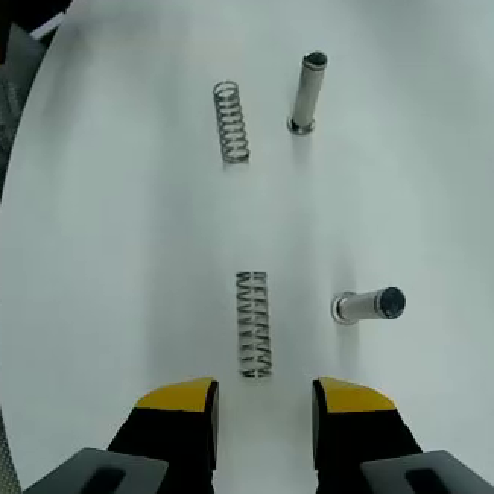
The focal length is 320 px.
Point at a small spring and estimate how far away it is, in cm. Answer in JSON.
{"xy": [250, 281], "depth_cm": 16.1}
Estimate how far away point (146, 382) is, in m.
0.15
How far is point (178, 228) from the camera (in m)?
0.17
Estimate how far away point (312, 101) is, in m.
0.15
